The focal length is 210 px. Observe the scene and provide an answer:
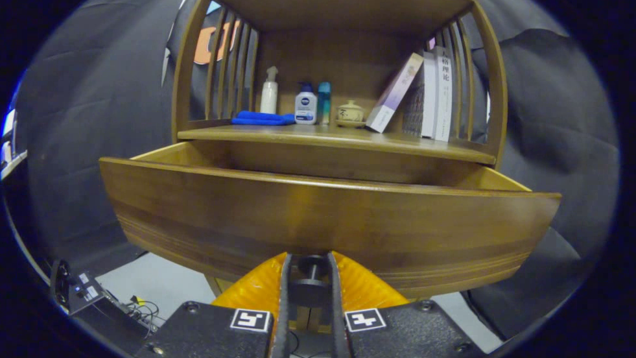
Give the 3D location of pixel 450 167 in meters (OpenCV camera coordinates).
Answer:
(0.247, -0.023, 0.330)

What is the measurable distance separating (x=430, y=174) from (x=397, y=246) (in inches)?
12.48

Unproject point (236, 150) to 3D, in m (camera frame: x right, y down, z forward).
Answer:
(-0.175, -0.068, 0.420)

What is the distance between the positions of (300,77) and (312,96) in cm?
9.2

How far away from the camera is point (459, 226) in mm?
127

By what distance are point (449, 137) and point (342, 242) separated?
1.324 feet

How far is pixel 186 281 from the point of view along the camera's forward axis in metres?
0.65

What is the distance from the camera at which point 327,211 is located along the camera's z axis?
0.13 metres

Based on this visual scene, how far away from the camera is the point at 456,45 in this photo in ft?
0.91

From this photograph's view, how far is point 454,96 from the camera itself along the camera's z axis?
13.45 inches

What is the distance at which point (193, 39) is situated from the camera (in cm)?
23.6

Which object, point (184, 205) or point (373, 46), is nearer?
point (184, 205)

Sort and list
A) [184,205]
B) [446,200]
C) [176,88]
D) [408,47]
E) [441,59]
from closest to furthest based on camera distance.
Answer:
1. [446,200]
2. [184,205]
3. [176,88]
4. [441,59]
5. [408,47]

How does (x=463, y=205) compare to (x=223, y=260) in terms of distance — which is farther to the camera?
(x=223, y=260)

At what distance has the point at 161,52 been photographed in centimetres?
69.2

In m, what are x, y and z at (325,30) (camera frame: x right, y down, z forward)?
(0.025, -0.504, 0.463)

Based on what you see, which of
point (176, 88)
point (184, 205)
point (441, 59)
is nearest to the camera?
point (184, 205)

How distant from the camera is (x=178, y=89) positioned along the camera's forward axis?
0.26m

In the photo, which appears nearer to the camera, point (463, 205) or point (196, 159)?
point (463, 205)

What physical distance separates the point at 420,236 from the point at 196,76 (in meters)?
1.14

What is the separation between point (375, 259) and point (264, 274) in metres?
0.08

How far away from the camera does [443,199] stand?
11.9cm

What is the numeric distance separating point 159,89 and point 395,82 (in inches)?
45.91
